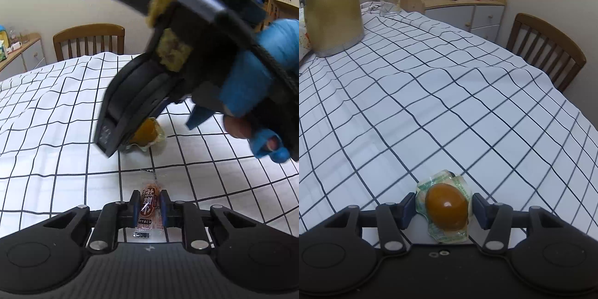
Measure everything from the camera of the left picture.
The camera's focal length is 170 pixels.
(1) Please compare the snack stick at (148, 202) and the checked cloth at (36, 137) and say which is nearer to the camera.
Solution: the snack stick
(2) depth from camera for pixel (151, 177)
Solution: roughly 18cm
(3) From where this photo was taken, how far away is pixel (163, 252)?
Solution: roughly 6cm
